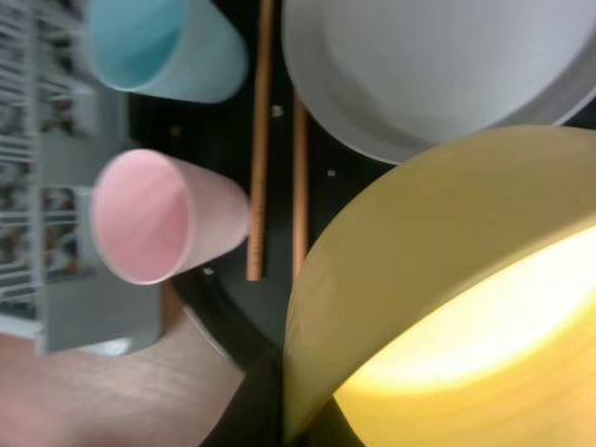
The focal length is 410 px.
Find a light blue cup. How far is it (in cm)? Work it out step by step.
Position in the image: (151, 51)
Opposite edges: (88, 51), (245, 51)
Size in pixels = 245 - 88 = 157 px
Physical size ≈ 10.0 cm
Distance from the camera = focal length * physical size / size in pixels = 410 * 10.0 / 157 = 26.1 cm
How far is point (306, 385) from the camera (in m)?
0.068
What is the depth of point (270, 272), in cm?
29.2
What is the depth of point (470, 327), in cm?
13.6
